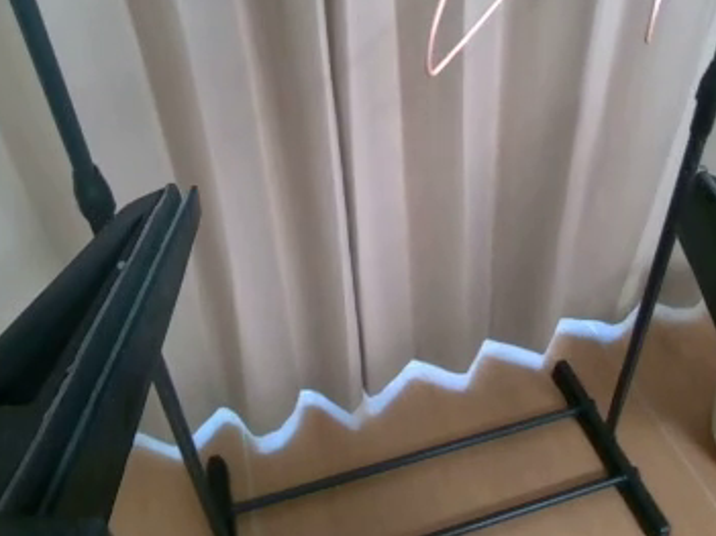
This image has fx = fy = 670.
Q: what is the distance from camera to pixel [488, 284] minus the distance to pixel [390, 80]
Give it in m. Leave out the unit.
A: 0.40
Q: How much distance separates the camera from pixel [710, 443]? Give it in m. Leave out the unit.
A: 1.35
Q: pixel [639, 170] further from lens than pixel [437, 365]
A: No
